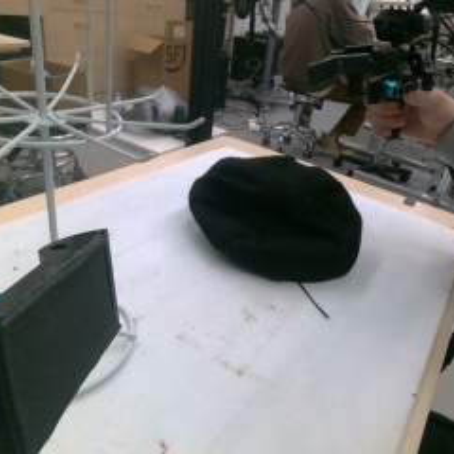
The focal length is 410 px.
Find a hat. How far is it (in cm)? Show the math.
Pixel: (275, 218)
Edge pixels: (191, 210), (362, 225)
Span in pixels = √((362 - 191)² + (225 - 210)²) = 172 px
Actual span ≈ 22.5 cm
Depth = focal length · actual span / span in pixels = 410 · 22.5 / 172 = 53.6 cm
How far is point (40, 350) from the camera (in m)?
0.065
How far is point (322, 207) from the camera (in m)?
0.528
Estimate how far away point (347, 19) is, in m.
2.224
